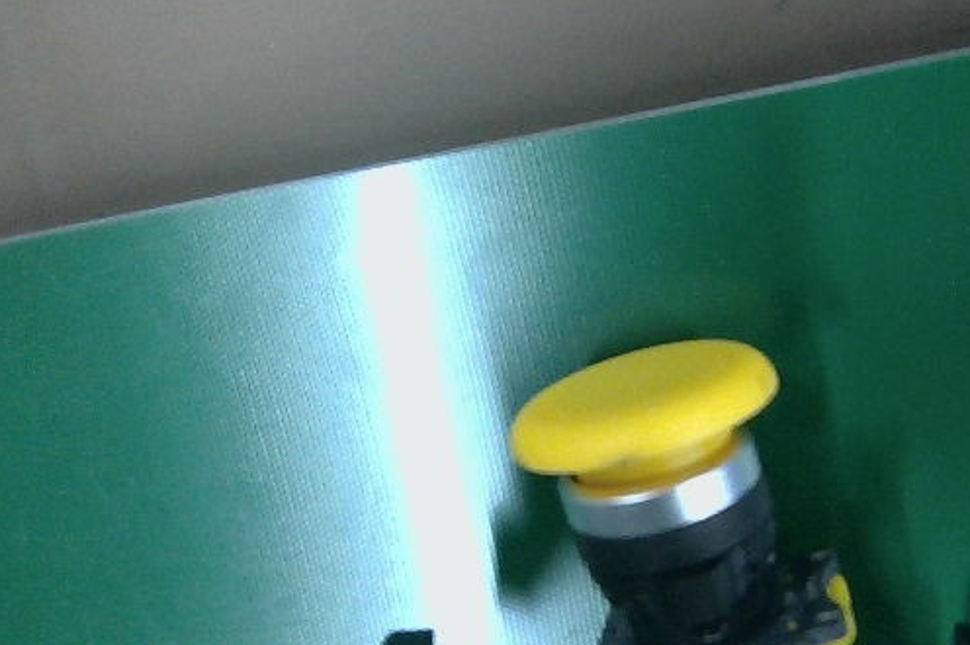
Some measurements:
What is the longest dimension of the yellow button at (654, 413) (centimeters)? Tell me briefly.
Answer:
The real-world length of the yellow button at (654, 413) comes to approximately 4.2 cm.
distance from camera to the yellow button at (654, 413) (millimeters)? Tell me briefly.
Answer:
The yellow button at (654, 413) appears at a camera distance of 131 mm.
